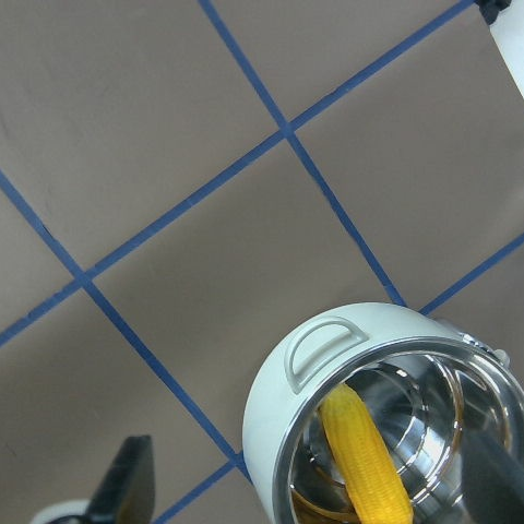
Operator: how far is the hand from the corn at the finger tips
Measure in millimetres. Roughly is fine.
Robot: Roughly 349 millimetres.
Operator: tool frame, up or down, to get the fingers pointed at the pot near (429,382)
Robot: Down.
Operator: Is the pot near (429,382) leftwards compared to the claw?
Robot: no
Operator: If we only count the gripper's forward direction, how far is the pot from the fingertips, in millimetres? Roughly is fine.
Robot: 332 millimetres.
